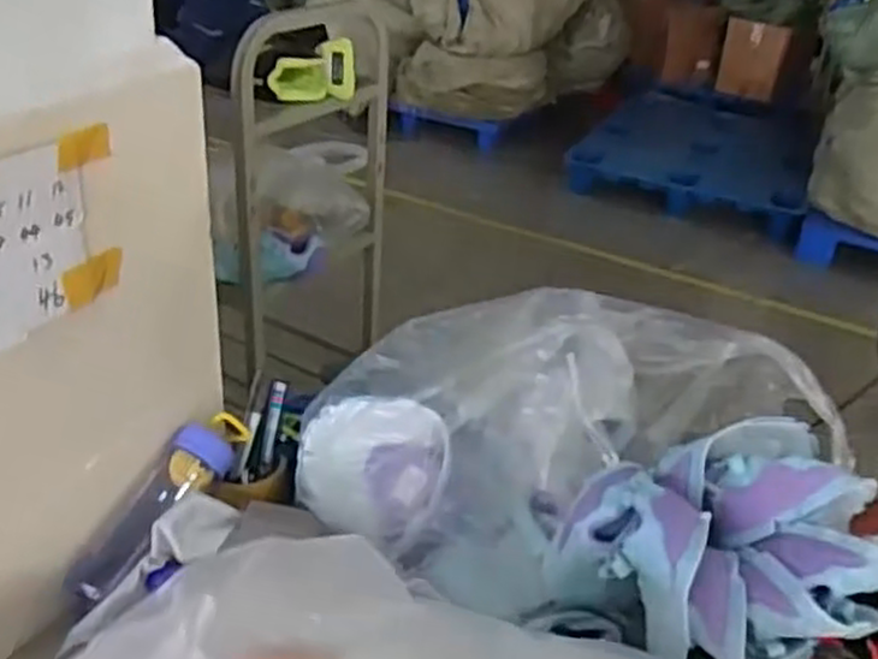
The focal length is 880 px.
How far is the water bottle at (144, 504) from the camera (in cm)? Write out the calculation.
Endpoints: (226, 428), (66, 591)
Physical span ≈ 21.0 cm
Span in pixels = √((226 - 66)² + (591 - 428)²) = 228 px
Distance from the camera = focal length × physical span / span in pixels = 880 × 21.0 / 228 = 81.1 cm
